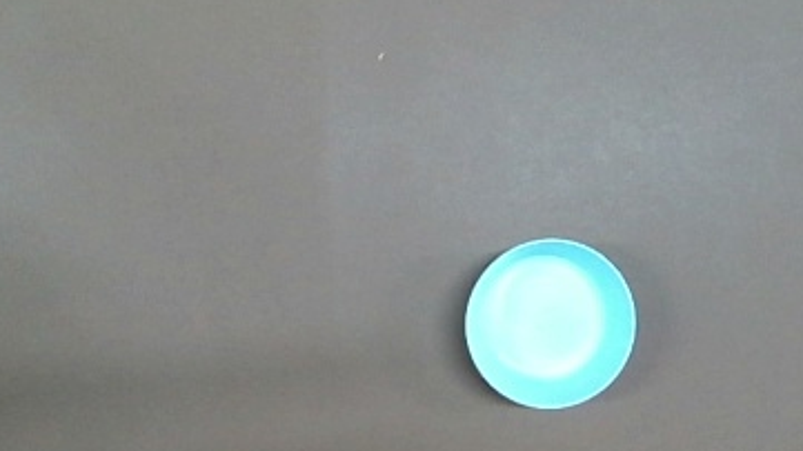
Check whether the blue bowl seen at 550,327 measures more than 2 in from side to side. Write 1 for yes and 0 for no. 1
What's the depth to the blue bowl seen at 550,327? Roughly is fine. 64 cm
